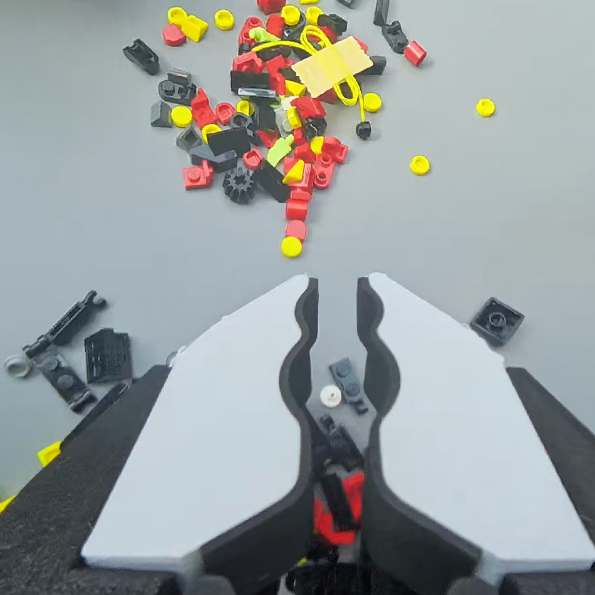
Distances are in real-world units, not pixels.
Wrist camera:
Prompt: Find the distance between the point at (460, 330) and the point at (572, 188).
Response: 17.2 cm.

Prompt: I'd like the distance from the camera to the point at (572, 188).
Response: 23.1 cm.

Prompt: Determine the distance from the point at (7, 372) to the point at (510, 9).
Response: 28.0 cm.

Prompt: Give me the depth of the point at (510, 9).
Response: 25.5 cm.

